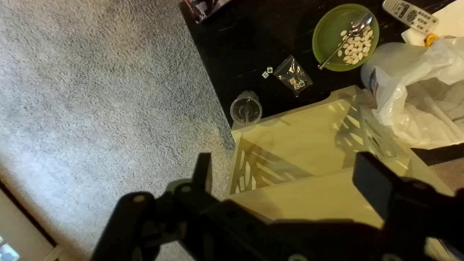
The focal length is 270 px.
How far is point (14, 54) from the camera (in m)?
1.356
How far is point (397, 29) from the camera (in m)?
0.767
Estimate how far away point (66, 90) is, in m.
1.416
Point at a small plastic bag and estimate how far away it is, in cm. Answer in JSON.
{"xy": [294, 76], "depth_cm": 85.3}
